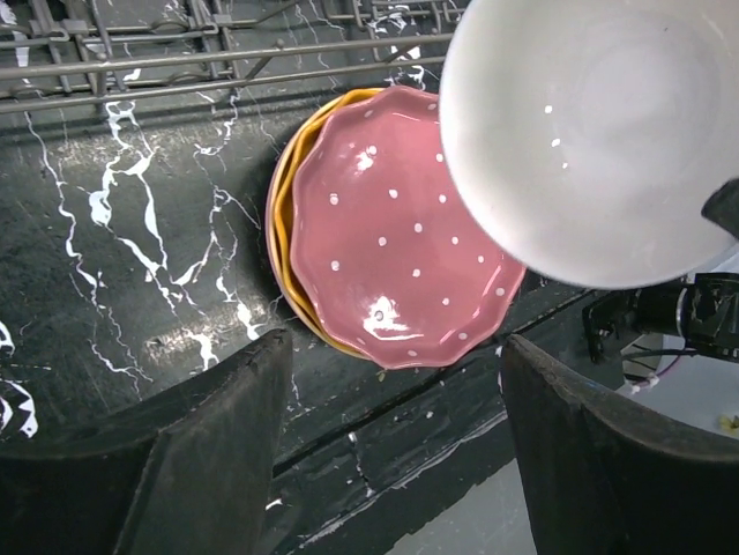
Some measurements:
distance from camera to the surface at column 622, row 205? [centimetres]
Approximately 18.7 cm.
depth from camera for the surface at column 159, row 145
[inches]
Approximately 12.8 in.
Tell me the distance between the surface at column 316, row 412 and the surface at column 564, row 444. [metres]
Approximately 0.322 m.
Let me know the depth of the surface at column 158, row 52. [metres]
Approximately 0.321 m.
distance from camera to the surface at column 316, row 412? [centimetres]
Approximately 39.2 cm.
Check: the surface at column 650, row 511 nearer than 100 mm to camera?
Yep.
